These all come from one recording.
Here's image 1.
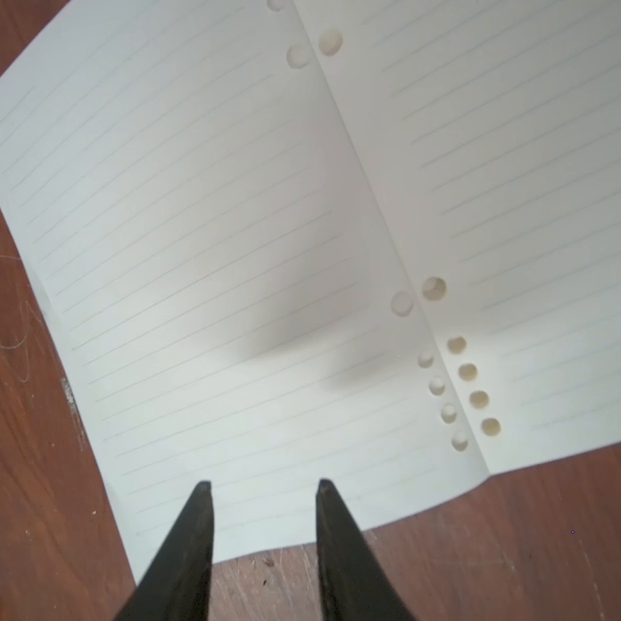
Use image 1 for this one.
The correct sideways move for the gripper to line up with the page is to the left.
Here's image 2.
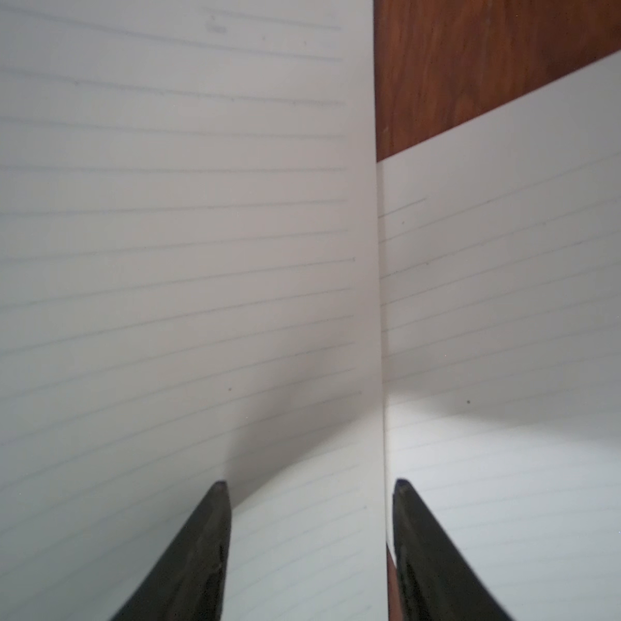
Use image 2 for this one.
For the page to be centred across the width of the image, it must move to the left.
